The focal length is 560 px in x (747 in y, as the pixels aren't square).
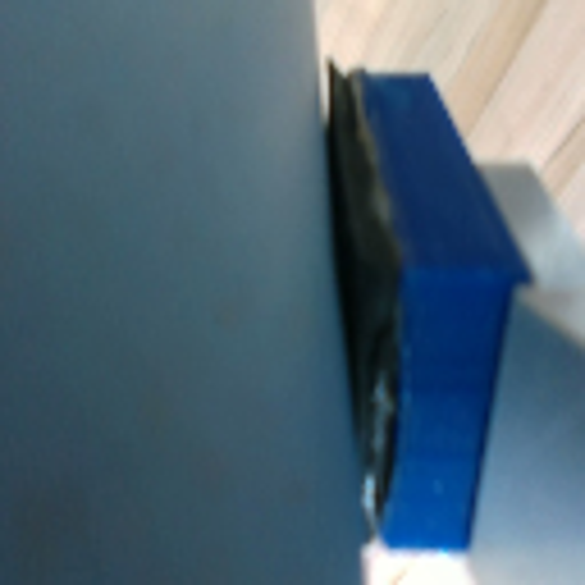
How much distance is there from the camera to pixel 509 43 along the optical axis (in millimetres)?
388

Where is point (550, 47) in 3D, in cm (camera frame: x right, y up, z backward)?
(17.7, 12.6, -39.3)

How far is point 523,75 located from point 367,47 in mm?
115

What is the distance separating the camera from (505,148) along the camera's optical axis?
0.42 metres

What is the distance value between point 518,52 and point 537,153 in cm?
6.6

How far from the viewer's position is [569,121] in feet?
1.38

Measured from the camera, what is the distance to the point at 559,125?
1.383 ft

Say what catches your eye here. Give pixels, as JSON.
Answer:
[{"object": "blue cup", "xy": [139, 299]}]

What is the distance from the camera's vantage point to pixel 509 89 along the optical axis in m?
0.40

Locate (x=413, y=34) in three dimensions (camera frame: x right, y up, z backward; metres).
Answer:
(0.079, 0.127, -0.375)

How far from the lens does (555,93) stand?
40.9 cm

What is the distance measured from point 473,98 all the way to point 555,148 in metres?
0.08

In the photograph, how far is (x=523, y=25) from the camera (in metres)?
0.38

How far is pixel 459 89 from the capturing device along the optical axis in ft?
1.30
